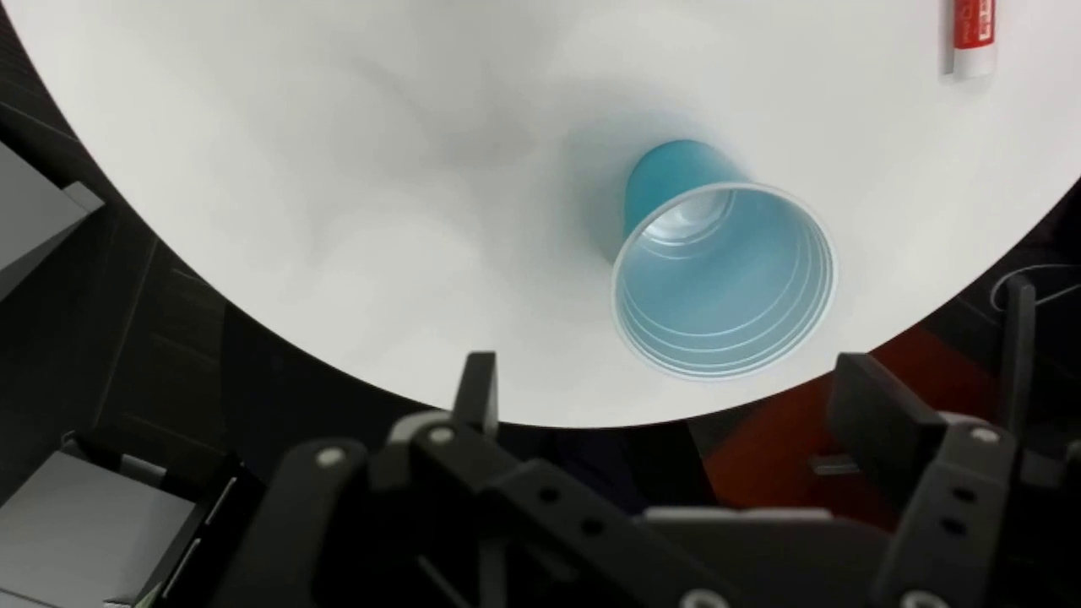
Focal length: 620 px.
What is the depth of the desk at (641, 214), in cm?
37.2
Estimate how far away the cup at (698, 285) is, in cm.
31.0
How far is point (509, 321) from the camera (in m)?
0.416
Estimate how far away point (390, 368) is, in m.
0.437
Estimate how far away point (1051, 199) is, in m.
0.365
